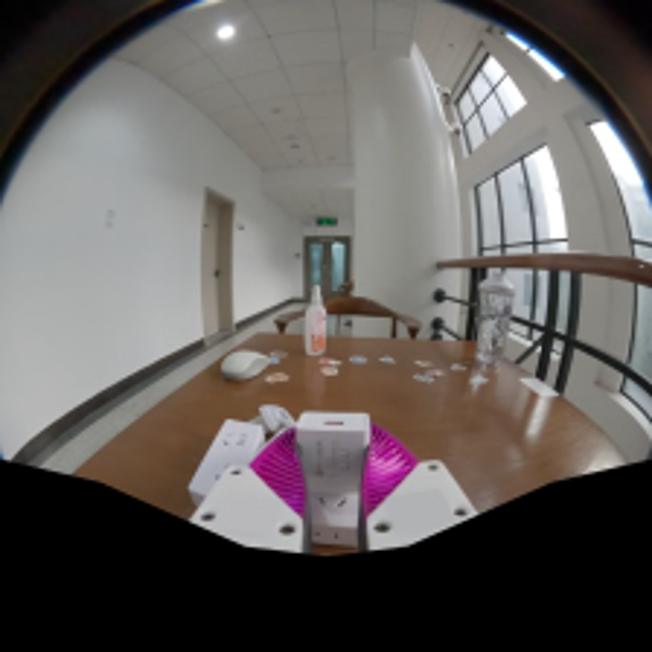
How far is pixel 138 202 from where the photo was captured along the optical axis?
1.602 m

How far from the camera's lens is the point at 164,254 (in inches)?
84.68

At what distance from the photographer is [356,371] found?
19.21 inches

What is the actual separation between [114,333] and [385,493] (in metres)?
2.263

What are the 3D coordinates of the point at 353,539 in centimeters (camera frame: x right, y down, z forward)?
(1.9, 14.7, 12.5)

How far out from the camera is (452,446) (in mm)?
244

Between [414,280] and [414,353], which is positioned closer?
[414,353]

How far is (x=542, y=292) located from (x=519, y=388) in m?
4.744

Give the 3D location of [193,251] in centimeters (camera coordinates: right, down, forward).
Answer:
(-160.6, -88.8, 269.0)

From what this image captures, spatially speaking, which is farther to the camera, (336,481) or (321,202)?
(321,202)

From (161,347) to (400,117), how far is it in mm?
2977

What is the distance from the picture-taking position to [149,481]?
16.3 cm

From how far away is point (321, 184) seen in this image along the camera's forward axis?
470.5cm

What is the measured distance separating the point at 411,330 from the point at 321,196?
5332 mm

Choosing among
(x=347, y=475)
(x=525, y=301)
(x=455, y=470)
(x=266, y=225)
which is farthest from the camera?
(x=266, y=225)

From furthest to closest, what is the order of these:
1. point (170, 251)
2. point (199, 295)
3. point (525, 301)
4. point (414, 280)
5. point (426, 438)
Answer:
point (525, 301)
point (199, 295)
point (170, 251)
point (414, 280)
point (426, 438)

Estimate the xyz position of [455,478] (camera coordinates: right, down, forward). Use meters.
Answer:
(0.127, 0.151, 0.192)

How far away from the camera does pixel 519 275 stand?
4.011 metres

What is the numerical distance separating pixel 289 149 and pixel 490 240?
15.927 feet

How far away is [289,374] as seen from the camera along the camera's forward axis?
1.538 feet

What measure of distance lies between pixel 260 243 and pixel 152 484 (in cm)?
524.8

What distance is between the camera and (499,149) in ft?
10.416

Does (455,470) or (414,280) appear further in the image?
(414,280)
